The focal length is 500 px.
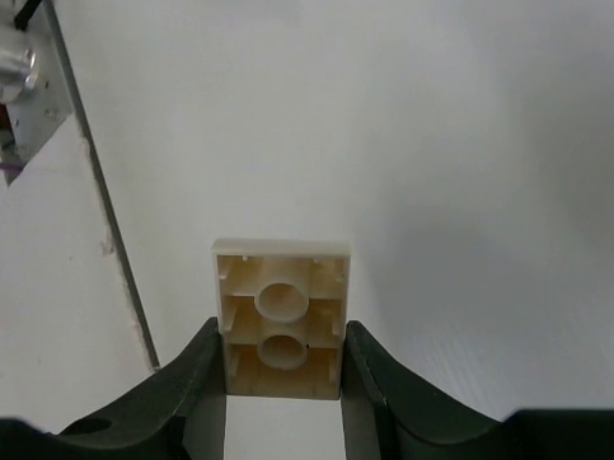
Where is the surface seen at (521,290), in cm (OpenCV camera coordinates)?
(9.6, 2.7, 22.5)

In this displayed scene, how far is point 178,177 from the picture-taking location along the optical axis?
352 millimetres

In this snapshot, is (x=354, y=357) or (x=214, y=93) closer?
(x=354, y=357)

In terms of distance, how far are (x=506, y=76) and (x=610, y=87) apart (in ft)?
0.138

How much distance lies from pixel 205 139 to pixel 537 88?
20.4 cm

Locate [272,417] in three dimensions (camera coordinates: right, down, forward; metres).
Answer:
(-0.021, 0.116, 0.303)

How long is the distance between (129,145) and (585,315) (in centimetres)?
32.4

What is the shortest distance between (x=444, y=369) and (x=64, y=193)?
0.346m

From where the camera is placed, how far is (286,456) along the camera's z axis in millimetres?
296

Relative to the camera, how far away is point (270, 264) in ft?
0.373

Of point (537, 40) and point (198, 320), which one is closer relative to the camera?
point (537, 40)

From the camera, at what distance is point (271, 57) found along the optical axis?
307mm

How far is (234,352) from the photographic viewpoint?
126mm

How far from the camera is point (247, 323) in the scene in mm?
122

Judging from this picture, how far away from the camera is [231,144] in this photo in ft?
1.064

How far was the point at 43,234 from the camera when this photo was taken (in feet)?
1.458

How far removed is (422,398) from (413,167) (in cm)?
18.2

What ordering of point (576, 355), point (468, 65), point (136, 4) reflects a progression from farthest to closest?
point (136, 4) → point (468, 65) → point (576, 355)

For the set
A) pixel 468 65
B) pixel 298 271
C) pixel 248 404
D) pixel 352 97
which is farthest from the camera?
pixel 248 404

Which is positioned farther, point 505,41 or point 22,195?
point 22,195

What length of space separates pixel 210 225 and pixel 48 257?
20.0 centimetres

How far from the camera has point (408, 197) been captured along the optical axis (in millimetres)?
256

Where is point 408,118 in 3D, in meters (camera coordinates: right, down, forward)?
(0.051, -0.056, 0.257)
